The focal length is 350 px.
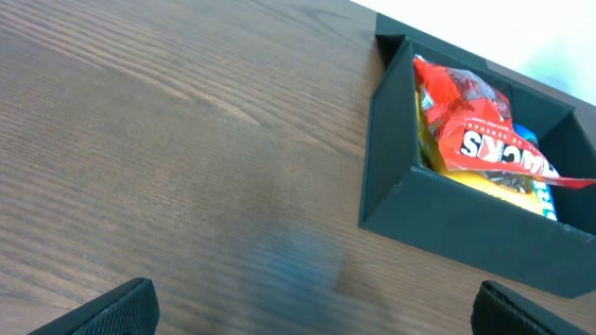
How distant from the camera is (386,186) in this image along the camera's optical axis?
0.24 meters

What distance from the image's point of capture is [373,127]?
0.34 metres

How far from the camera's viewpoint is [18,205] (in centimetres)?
20.5

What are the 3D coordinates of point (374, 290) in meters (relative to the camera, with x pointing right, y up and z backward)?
(0.054, -0.086, -0.237)

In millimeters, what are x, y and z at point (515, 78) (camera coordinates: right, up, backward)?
(374, 153, -576)

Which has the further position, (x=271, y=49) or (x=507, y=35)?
(x=507, y=35)

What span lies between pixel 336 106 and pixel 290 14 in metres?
0.17

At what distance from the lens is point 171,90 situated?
0.989 feet

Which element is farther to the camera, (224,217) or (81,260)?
(224,217)

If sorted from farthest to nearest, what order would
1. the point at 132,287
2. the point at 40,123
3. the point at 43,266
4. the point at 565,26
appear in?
the point at 565,26 → the point at 40,123 → the point at 43,266 → the point at 132,287

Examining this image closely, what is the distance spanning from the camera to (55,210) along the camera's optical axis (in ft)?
0.69

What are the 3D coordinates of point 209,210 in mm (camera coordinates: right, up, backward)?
(-60, -29, -240)

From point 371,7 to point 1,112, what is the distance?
511mm

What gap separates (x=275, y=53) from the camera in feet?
1.27

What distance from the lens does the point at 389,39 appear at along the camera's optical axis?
48.7 cm

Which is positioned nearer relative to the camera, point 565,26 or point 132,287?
point 132,287

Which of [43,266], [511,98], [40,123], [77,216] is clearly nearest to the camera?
[43,266]

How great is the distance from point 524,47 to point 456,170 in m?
0.46

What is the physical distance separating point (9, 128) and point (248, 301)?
0.20m

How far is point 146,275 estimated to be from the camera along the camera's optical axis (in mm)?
200

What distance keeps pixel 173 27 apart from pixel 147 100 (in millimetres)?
116

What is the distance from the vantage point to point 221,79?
33.1cm

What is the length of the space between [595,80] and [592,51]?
0.06 meters
